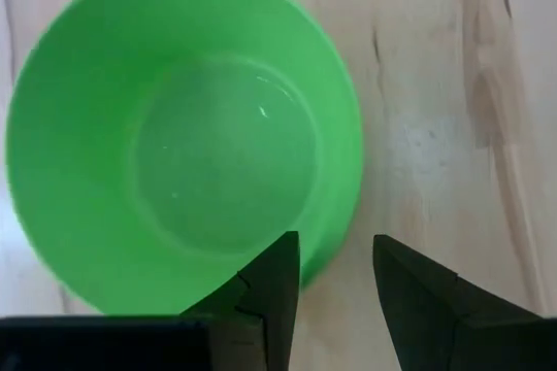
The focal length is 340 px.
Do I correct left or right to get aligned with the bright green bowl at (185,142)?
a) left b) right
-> a)
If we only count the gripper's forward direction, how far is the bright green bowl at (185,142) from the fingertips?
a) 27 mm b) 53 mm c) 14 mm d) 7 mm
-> b)
